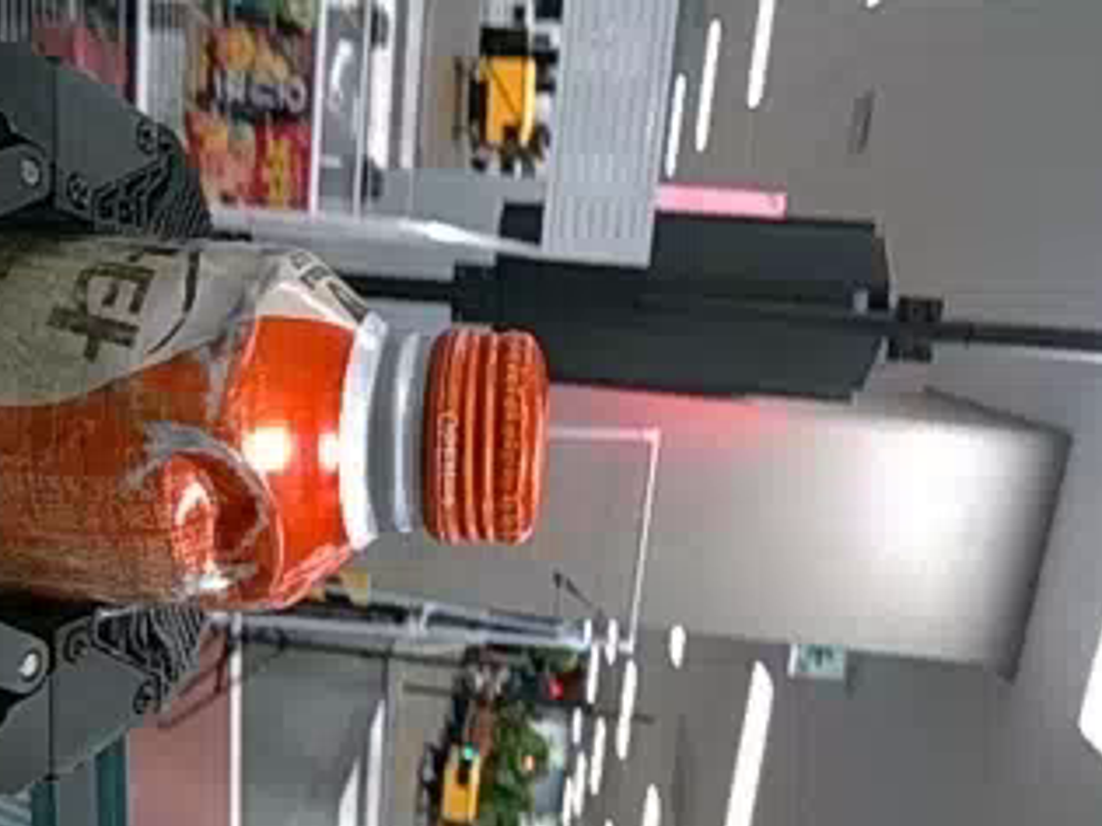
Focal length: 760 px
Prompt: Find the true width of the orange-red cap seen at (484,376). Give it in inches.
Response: 0.8 inches

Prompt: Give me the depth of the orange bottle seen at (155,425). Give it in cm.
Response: 11.1 centimetres

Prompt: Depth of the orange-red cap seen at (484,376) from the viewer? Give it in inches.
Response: 5.0 inches

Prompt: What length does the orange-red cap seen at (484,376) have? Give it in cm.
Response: 3.7 centimetres

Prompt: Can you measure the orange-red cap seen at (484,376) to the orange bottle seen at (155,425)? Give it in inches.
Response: 2.0 inches

